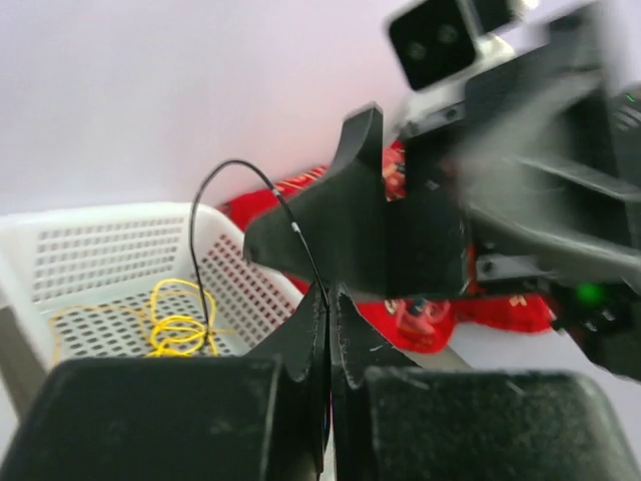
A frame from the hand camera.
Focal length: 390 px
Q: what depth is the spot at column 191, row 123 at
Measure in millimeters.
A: 441 millimeters
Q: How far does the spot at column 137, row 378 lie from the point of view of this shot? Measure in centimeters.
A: 3.3 centimeters
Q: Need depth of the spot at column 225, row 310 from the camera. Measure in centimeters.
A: 50.1 centimeters
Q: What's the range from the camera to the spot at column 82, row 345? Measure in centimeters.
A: 38.3 centimeters
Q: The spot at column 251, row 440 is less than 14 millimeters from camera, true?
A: No
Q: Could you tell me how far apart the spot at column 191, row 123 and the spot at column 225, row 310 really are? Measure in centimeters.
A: 23.1 centimeters
